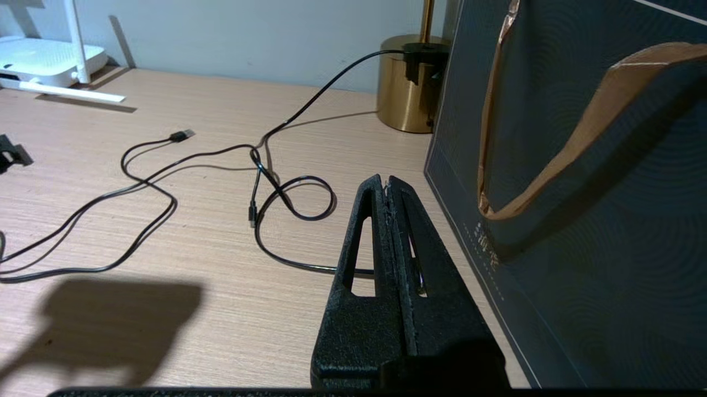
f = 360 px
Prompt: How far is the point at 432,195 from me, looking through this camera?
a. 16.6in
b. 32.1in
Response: a

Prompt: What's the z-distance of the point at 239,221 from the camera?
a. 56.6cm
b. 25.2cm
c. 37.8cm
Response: c

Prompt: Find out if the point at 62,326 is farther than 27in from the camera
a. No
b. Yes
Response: a

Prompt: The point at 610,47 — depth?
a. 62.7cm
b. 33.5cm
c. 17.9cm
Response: c

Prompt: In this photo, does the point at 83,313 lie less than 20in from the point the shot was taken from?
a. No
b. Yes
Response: b

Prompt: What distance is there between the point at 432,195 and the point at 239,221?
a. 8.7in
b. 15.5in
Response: a

